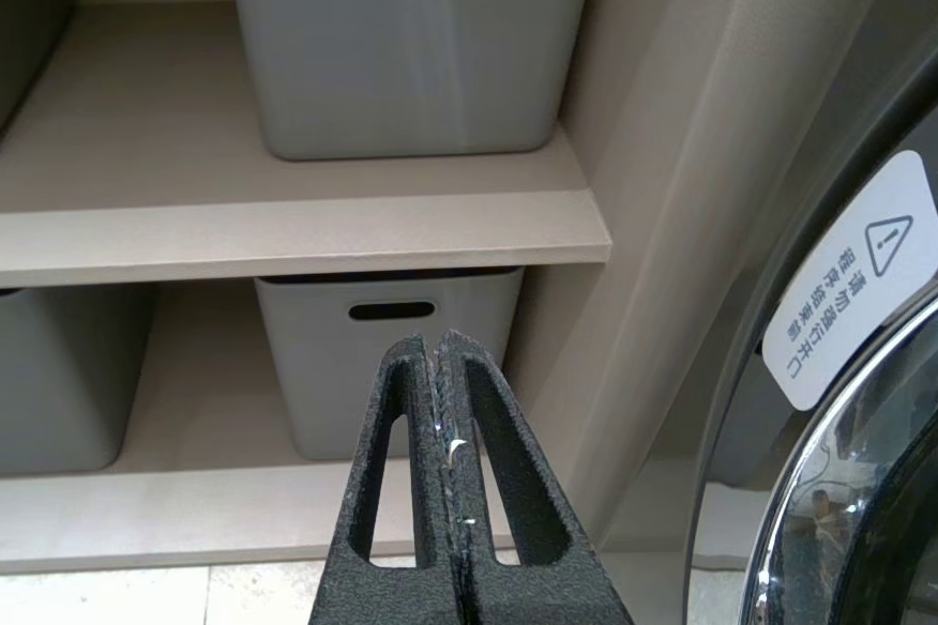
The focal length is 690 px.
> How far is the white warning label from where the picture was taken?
around 0.219 meters
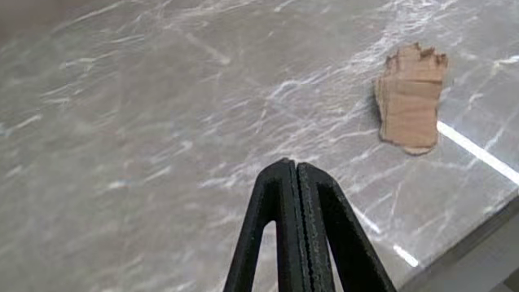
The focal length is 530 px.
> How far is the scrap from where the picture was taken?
around 0.415 meters
